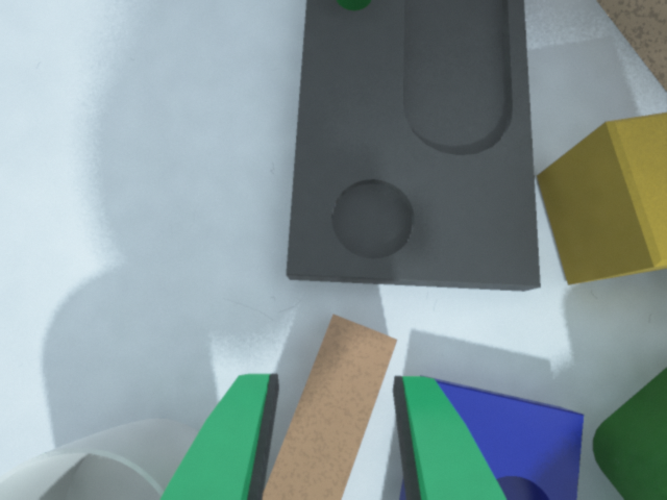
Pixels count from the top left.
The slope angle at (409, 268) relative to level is 0°.
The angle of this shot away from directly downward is 12°.
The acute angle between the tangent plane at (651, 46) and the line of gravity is 0°.
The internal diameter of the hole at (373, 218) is 2.9 cm.
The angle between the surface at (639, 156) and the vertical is 90°.
